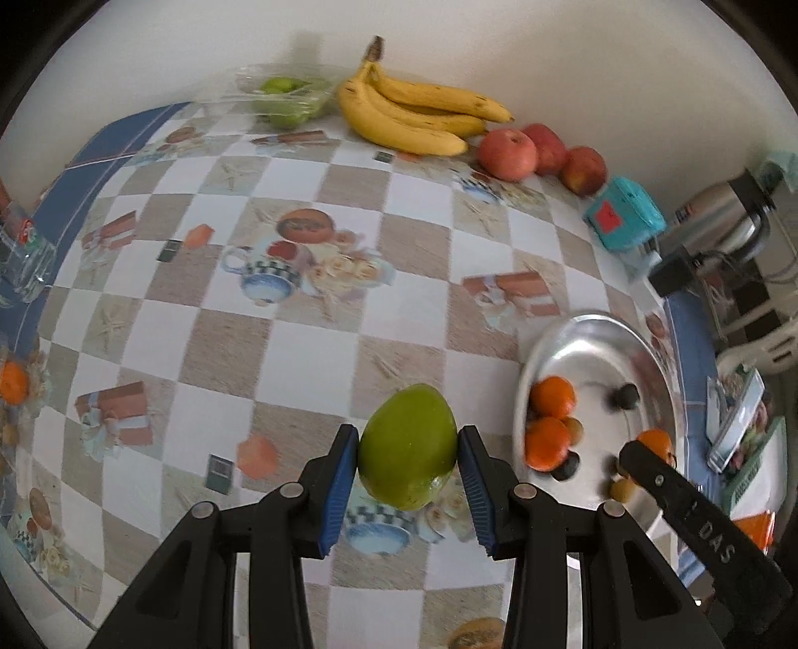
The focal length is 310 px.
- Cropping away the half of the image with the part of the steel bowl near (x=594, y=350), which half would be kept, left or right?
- Left.
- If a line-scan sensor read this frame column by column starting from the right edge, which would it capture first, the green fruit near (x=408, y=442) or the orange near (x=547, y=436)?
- The orange.
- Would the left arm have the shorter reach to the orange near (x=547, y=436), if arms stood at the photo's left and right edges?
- No.
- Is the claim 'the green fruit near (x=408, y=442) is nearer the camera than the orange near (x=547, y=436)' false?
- No.
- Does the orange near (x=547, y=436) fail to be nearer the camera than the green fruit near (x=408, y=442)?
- Yes.
